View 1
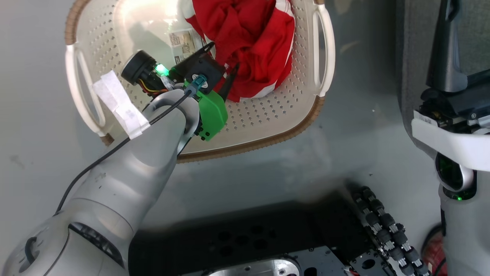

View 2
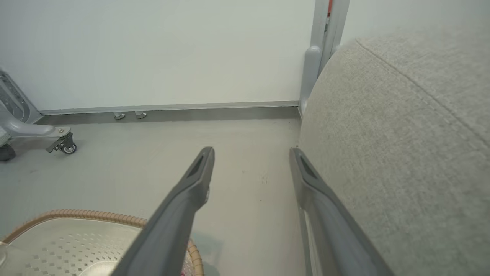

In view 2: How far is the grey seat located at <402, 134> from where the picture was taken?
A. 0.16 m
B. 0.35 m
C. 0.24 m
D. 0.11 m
D

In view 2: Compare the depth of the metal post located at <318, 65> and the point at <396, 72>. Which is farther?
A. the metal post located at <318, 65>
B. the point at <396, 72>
A

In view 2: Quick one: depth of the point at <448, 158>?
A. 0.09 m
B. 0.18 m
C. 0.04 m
A

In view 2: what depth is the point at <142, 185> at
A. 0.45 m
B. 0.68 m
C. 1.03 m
A

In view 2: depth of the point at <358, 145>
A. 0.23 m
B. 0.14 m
B

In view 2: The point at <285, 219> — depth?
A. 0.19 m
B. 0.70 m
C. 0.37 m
C

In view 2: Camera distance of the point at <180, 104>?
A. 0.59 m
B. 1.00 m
A

